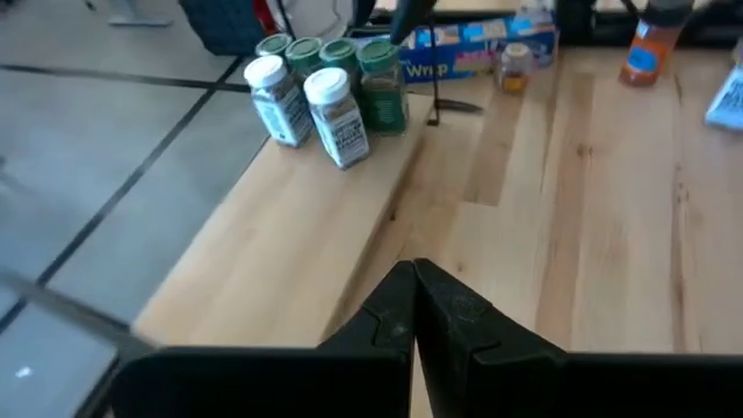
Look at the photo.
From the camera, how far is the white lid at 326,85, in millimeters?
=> It's 365 millimeters away.
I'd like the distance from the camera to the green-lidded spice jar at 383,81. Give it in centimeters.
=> Roughly 40.0 centimeters from the viewpoint.
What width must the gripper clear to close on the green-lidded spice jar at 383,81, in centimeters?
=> Around 4.6 centimeters, I'd say.
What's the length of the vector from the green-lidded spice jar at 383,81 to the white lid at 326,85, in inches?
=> 2.7 inches
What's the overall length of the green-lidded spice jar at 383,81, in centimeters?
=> Probably 10.6 centimeters.
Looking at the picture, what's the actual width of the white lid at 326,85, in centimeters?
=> Somewhere near 4.4 centimeters.
